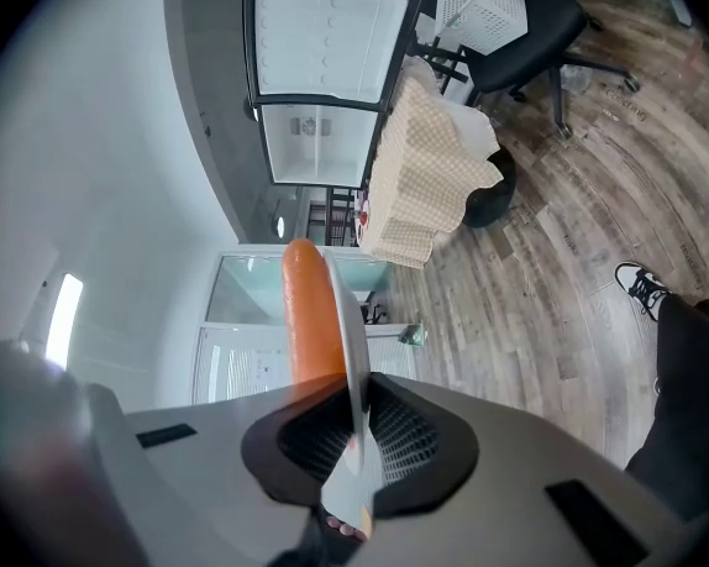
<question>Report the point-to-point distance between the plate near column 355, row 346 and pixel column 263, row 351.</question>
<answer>2.0 m.</answer>
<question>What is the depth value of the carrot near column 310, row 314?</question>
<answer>0.1 m.</answer>
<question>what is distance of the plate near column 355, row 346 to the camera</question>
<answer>0.1 m.</answer>
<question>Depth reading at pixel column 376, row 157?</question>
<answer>0.7 m.</answer>
